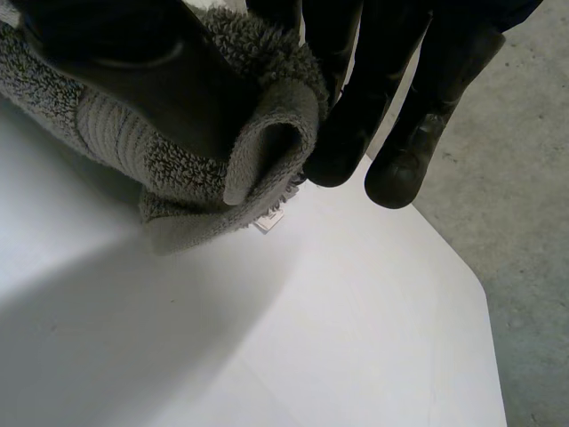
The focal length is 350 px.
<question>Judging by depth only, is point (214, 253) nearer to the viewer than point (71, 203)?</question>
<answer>no</answer>
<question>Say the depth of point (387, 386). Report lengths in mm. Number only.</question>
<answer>289</answer>
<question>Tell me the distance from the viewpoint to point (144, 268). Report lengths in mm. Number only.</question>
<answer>211</answer>
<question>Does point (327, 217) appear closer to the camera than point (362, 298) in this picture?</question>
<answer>no</answer>
